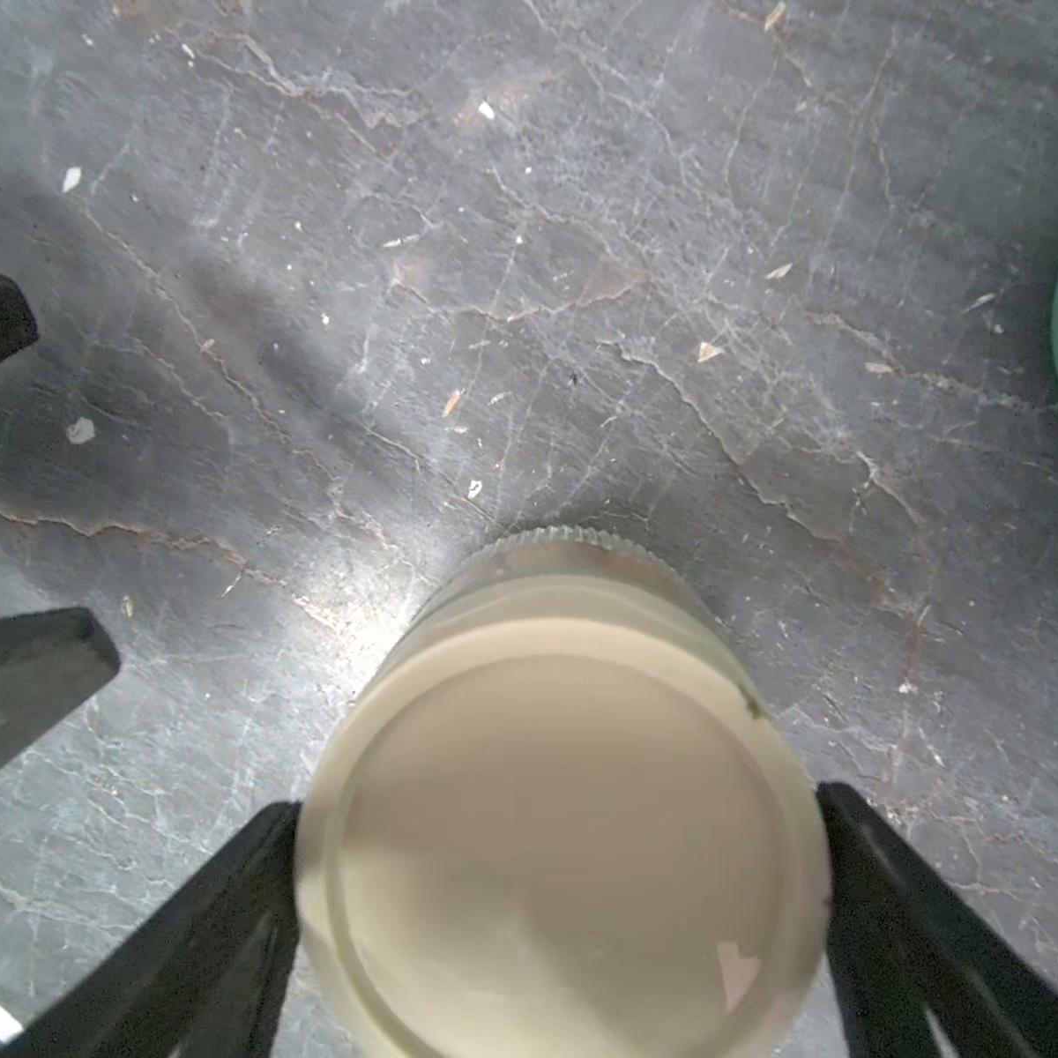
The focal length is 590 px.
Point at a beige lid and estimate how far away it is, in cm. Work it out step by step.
Pixel: (569, 887)
Edge pixels: (303, 817), (816, 817)
Apparent size = 816 - 303 = 513 px
Physical size ≈ 7.1 cm
Depth = focal length * physical size / apparent size = 590 * 7.1 / 513 = 8.2 cm
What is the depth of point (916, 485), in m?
0.150
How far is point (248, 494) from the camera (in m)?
0.159
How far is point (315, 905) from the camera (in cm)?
8.4
